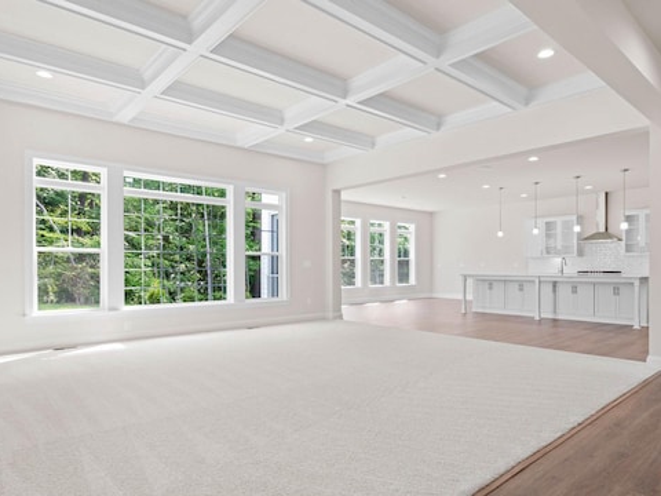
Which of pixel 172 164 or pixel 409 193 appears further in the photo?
pixel 409 193

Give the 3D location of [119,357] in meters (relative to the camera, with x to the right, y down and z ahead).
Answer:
(-2.29, 1.19, 4.85)

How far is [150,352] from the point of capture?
5135 millimetres

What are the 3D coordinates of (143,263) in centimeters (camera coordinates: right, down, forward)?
(-265, 23, 634)

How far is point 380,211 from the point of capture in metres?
12.5

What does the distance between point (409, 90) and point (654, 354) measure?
378 centimetres

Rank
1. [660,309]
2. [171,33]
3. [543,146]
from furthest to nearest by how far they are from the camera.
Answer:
1. [543,146]
2. [660,309]
3. [171,33]

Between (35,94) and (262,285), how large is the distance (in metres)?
4.11

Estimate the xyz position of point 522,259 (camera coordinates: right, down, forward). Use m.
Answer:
(5.22, 0.32, 11.77)

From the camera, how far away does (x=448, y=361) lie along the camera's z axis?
4576 mm

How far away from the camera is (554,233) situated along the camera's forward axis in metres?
10.9

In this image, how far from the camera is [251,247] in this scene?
7.52m

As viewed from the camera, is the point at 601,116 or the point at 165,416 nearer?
the point at 165,416

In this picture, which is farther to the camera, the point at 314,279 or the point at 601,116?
the point at 314,279

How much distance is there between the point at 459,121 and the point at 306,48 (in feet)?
8.37

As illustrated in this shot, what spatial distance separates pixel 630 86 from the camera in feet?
11.2

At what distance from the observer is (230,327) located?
22.6 feet

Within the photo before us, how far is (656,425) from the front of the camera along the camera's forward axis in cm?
285

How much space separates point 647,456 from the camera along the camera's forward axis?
2.38 metres

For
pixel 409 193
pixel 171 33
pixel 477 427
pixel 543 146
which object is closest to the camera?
pixel 477 427

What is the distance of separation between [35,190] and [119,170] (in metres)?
0.98

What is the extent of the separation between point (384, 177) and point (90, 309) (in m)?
4.59

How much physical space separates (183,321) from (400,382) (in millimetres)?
3832
